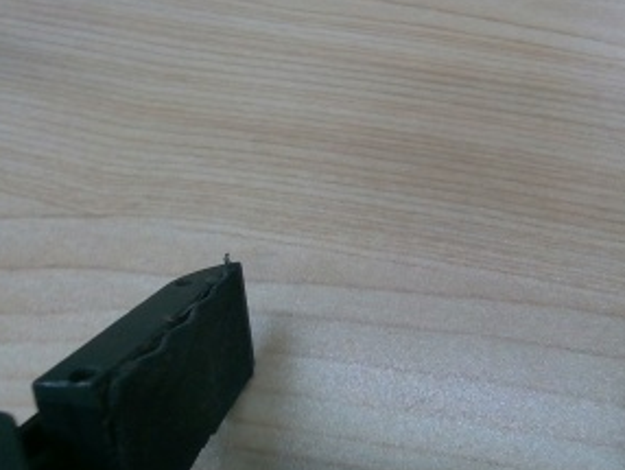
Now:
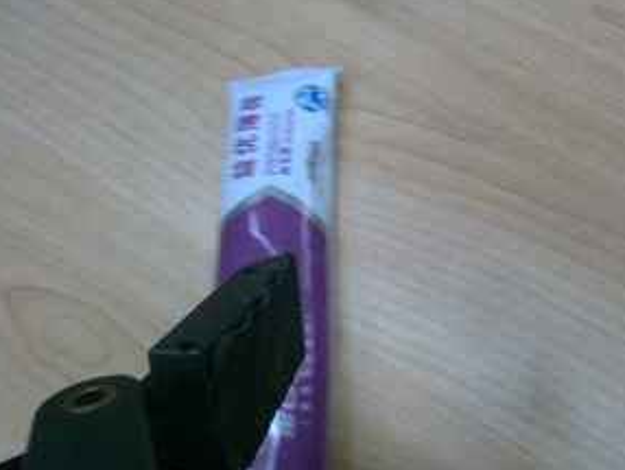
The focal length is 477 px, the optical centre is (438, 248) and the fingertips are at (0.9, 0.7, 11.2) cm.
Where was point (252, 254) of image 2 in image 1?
out of view
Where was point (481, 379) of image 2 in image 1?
out of view
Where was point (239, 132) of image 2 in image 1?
out of view
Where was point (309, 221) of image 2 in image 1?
out of view
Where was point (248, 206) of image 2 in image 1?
out of view
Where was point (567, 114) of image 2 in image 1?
[265, 128]
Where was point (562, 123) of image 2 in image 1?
[260, 142]
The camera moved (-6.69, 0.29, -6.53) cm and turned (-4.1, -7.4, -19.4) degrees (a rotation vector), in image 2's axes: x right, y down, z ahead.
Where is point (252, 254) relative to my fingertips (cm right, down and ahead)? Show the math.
Same point in image 1: out of view, so can't triangulate
Estimated depth ≈ 14.6 cm
Right of the camera = (x − centre x) × depth / focal length = (252 − 438) × 14.6 / 477 = -5.7 cm
Down from the camera = (y − centre y) × depth / focal length = (254 − 248) × 14.6 / 477 = 0.2 cm
From the fingertips = (right, down, depth) − fingertips = (-5.7, 0.2, 14.6) − (0.9, 0.7, 11.2) = (-6.6, -0.5, 3.4) cm
Between the fingers? no
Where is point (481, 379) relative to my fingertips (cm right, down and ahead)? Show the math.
Same point in image 1: out of view, so can't triangulate
Estimated depth ≈ 15.1 cm
Right of the camera = (x − centre x) × depth / focal length = (481 − 438) × 15.1 / 477 = 1.4 cm
Down from the camera = (y − centre y) × depth / focal length = (379 − 248) × 15.1 / 477 = 4.1 cm
From the fingertips = (right, down, depth) − fingertips = (1.4, 4.1, 15.1) − (0.9, 0.7, 11.2) = (0.5, 3.4, 3.9) cm
Between the fingers? no
